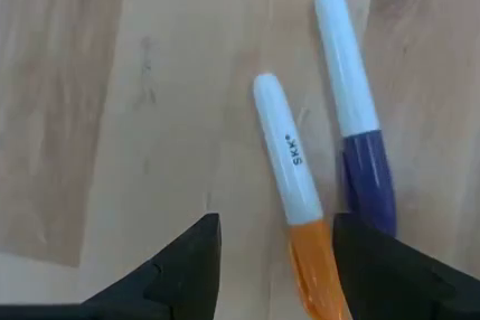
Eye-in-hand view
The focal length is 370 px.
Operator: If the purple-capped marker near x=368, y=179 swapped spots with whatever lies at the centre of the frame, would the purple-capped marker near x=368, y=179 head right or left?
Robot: left
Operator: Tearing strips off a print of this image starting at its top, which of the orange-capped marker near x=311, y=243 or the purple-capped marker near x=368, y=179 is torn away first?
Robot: the purple-capped marker
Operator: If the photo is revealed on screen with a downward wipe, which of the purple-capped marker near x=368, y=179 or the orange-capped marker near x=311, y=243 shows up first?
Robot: the purple-capped marker
